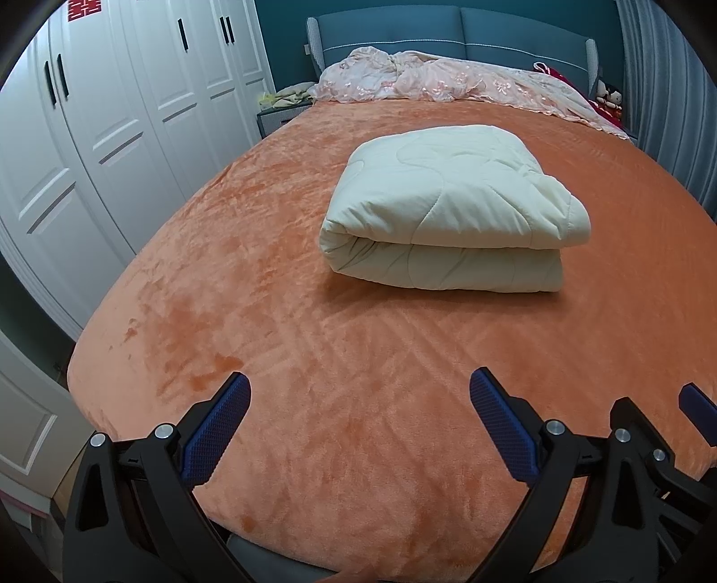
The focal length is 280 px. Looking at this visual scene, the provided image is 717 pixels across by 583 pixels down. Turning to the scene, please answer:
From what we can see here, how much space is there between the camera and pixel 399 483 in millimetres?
160

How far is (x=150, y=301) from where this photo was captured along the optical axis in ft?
1.059

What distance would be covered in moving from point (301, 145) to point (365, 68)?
2.843 ft

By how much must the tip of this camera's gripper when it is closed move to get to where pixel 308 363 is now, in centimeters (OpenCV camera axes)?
(-4.4, 2.8, 10.8)

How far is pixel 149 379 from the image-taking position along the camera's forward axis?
0.765 ft

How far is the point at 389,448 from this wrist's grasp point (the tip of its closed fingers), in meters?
0.095

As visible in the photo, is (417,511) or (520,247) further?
(520,247)

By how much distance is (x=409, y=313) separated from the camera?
26.3 cm

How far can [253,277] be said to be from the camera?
32.9 cm

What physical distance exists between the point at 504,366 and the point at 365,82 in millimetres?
1425

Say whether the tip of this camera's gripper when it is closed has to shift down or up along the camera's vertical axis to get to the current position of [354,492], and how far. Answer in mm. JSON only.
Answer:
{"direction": "down", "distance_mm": 107}

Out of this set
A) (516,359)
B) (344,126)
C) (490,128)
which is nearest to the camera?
(516,359)

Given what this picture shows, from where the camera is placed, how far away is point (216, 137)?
1267 millimetres

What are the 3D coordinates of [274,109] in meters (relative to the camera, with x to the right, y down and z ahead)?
(-0.579, -1.255, 1.531)

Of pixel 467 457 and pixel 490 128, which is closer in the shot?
pixel 467 457

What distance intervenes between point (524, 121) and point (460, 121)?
1.002ft

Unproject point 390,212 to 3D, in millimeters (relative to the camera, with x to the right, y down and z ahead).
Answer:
(27, -66, 221)

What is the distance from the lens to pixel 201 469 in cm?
6.2

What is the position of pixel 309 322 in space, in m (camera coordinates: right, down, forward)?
(-0.048, 0.029, 0.270)

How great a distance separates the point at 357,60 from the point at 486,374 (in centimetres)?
167.6

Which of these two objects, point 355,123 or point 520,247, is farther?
point 355,123

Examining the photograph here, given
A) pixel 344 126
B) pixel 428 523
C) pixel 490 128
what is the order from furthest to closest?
1. pixel 344 126
2. pixel 490 128
3. pixel 428 523

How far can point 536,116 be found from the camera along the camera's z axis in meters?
0.838

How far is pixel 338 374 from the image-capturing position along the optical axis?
228mm

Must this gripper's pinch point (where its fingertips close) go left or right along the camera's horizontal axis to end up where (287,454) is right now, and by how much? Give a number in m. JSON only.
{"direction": "left", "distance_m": 0.054}

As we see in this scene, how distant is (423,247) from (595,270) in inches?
9.76

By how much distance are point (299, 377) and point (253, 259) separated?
19.4 cm
